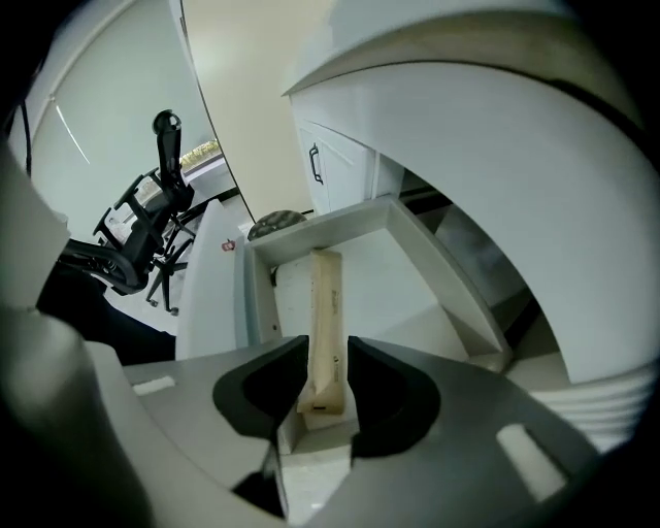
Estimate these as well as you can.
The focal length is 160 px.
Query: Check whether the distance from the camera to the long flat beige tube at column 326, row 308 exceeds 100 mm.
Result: Yes
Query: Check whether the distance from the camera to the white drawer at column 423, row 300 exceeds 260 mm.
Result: No
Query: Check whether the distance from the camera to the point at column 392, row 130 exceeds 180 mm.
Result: No
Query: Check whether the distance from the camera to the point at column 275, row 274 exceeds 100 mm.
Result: Yes
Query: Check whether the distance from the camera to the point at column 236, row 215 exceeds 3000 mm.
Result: No
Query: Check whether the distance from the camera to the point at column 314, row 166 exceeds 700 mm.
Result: No
